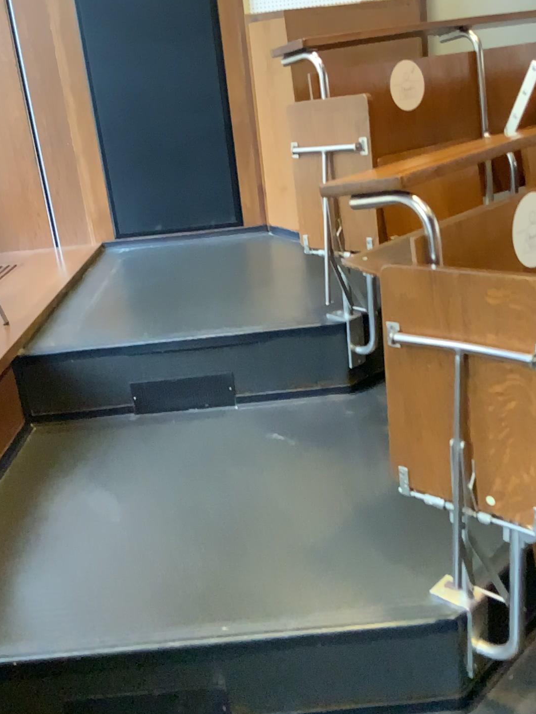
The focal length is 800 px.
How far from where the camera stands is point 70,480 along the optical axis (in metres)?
2.06

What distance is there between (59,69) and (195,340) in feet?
5.22

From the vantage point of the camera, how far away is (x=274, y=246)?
318 centimetres

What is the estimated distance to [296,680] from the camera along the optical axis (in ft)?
4.96

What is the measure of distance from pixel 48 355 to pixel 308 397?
774 mm

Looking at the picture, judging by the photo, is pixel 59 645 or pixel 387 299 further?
pixel 59 645

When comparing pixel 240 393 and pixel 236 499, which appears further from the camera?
pixel 240 393

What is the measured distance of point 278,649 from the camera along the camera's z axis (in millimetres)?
1486

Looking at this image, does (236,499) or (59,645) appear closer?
(59,645)

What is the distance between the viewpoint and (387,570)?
1577 millimetres

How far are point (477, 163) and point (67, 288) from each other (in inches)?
60.8

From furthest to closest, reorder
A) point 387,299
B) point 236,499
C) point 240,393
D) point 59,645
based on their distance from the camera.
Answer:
point 240,393
point 236,499
point 59,645
point 387,299

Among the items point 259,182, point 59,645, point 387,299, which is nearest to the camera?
point 387,299

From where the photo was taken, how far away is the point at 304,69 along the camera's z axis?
216 cm

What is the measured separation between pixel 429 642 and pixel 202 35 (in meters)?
2.59

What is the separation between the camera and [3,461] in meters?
2.16

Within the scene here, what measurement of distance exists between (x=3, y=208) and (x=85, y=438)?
1617mm

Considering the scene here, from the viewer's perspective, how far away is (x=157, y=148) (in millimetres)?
3372

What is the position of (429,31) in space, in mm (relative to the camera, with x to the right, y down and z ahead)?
(682, -1378, 3332)

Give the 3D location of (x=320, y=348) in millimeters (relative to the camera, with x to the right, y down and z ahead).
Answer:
(152, -26, 2343)

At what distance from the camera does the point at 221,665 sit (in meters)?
1.50

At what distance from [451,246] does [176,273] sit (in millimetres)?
1698

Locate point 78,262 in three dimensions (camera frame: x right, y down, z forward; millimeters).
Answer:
(-791, -398, 3323)
